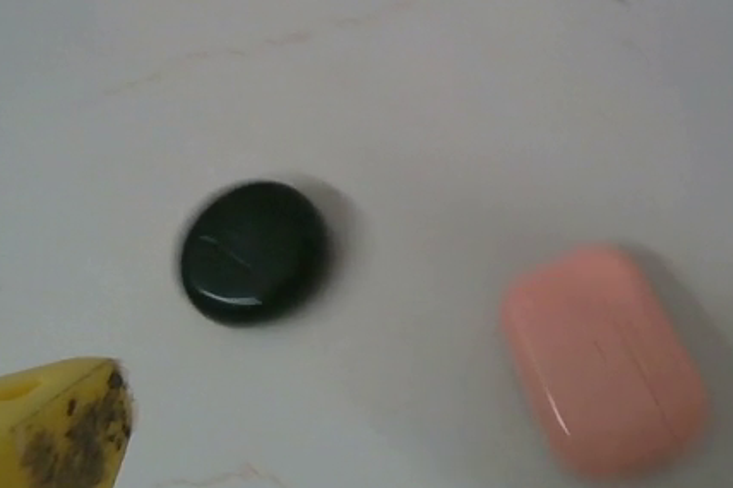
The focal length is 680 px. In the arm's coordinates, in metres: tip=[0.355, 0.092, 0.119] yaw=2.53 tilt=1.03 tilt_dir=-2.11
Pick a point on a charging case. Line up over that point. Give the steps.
Charging case: at (605, 357)
Where the gripper would land: (503, 482)
Error right in the image ≈ 0.029 m
Error up in the image ≈ 0.029 m
Image right, in the arm's axes = (cos(yaw), sin(yaw)) = (cos(2.53), sin(2.53)) = (-0.819, 0.574)
Image up, in the arm's axes = (-sin(yaw), cos(yaw)) = (-0.574, -0.819)
Move = error right * image right + error up * image up = 0.029 * (-0.819, 0.574) + 0.029 * (-0.574, -0.819) = (-0.040, -0.007) m
New position = tip + move = (0.355, 0.092) + (-0.040, -0.007) = (0.315, 0.085) m
Length of the move = sqrt((-0.040)^2 + (-0.007)^2) = 0.041 m
Lined up to begin with (within 0.02 m)? 0.041 >= 0.02, so no
